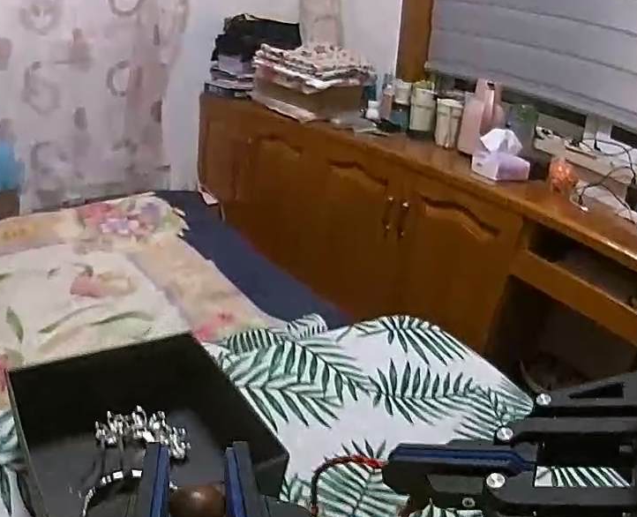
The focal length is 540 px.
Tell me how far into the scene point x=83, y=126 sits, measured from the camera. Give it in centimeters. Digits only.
194
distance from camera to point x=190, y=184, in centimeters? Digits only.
238
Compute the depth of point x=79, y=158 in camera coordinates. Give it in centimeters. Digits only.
198
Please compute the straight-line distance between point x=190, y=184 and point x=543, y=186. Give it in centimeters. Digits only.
153
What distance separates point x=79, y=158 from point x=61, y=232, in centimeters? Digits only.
84
